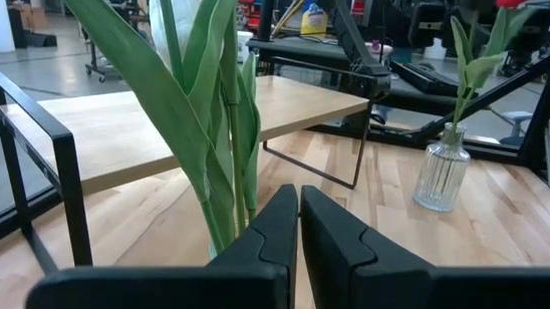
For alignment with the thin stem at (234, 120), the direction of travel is left.
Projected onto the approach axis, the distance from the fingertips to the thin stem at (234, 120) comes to 2.1 inches.
